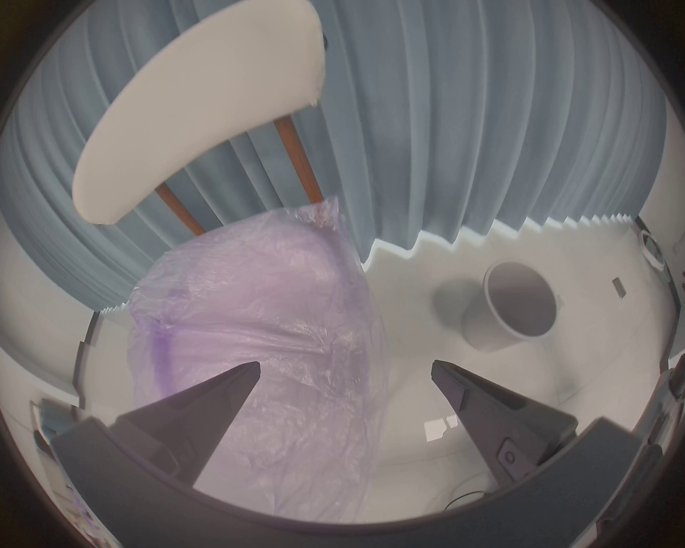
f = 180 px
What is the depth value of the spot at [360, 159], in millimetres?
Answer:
About 476 mm from the camera.
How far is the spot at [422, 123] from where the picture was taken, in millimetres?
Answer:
Close to 375 mm.
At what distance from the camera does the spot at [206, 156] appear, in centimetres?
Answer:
Roughly 38.7 cm.
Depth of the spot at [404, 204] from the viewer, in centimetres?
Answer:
Approximately 57.5 cm.
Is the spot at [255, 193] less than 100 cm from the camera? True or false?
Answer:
true
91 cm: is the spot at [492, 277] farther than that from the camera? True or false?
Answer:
false
